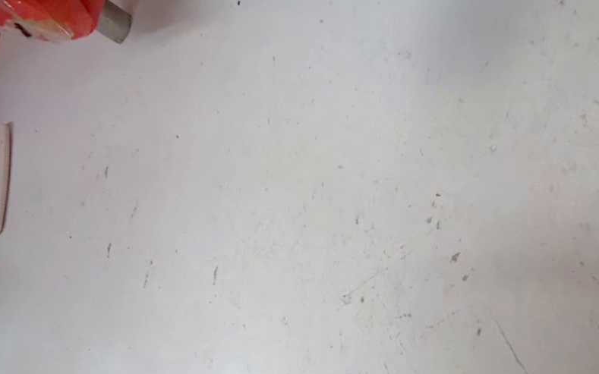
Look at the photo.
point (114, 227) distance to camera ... 38.3 centimeters
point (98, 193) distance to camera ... 41.2 centimeters
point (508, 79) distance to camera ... 21.7 centimeters
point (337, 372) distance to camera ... 22.5 centimeters
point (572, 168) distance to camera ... 18.8 centimeters
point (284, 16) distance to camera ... 32.5 centimeters
